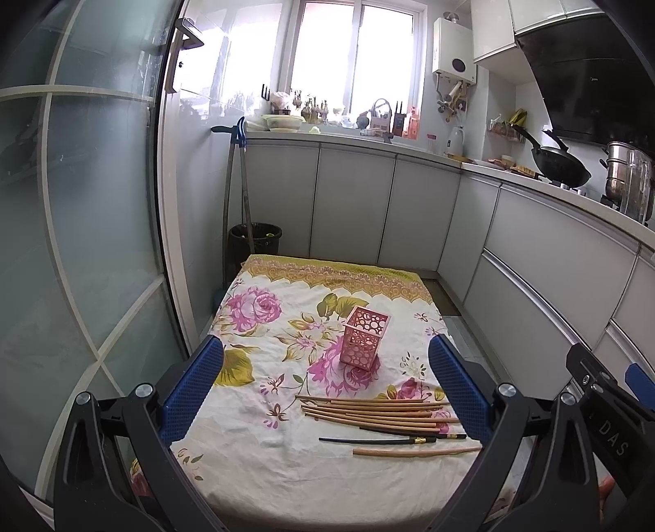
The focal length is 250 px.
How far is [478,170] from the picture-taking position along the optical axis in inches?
40.55

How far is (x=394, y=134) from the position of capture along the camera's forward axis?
1626 millimetres

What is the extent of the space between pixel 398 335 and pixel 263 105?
156.2 centimetres

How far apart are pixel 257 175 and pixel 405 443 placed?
1.310 m

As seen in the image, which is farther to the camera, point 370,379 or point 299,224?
point 299,224

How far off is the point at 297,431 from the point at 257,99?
158.6cm

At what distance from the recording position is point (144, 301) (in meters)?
0.394

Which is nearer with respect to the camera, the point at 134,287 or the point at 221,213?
the point at 134,287

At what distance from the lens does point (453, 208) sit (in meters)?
1.328

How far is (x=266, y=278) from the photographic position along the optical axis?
0.748 metres

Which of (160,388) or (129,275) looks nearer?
(160,388)

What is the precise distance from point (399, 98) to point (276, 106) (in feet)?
3.119

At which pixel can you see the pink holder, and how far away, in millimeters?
(363, 342), 460 millimeters

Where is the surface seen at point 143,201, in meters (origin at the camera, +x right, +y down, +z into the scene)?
(-0.346, -0.125, 0.369)

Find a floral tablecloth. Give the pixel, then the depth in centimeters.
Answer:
[262, 463], 28.0 centimeters

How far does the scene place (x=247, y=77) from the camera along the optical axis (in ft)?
3.179

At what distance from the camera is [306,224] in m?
1.380

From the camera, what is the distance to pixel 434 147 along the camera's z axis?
1617 mm

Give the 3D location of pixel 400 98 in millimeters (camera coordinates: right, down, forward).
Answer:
(571, -1340, 1608)
